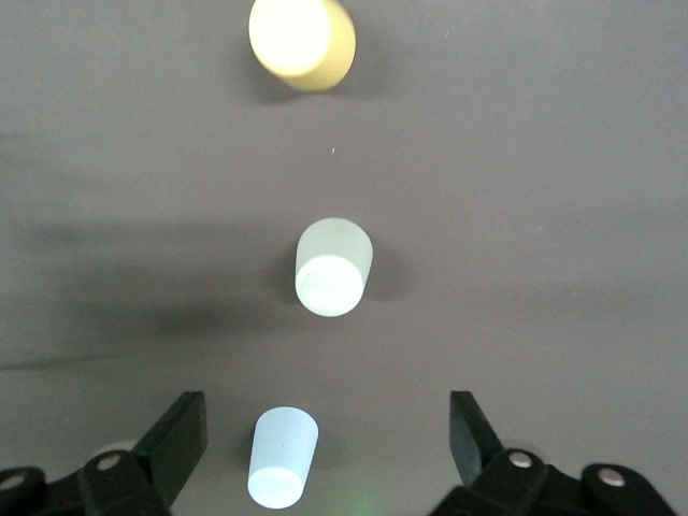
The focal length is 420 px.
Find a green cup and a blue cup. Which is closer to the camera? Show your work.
Green cup: pixel (333, 280), depth ≈ 34.1 cm
Blue cup: pixel (284, 457), depth ≈ 43.2 cm
Depths: 34.1 < 43.2
Closer to the camera: green cup
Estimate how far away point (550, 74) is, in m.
0.365
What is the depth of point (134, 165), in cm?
39.3
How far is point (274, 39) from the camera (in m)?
0.280
